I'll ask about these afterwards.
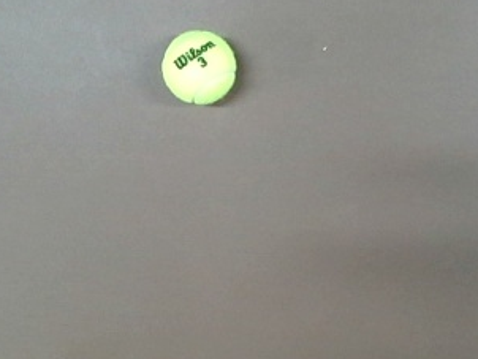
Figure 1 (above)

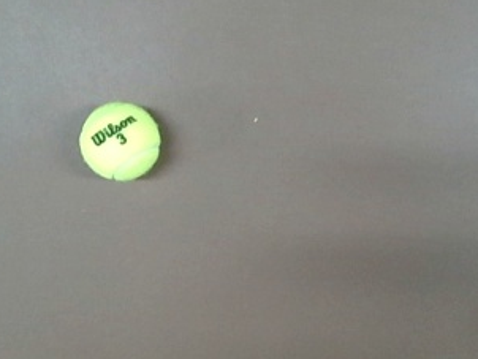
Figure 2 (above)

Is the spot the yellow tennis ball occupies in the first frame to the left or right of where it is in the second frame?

right

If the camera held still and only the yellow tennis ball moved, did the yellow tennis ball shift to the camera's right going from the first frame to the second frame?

no

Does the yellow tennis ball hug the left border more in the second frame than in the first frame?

yes

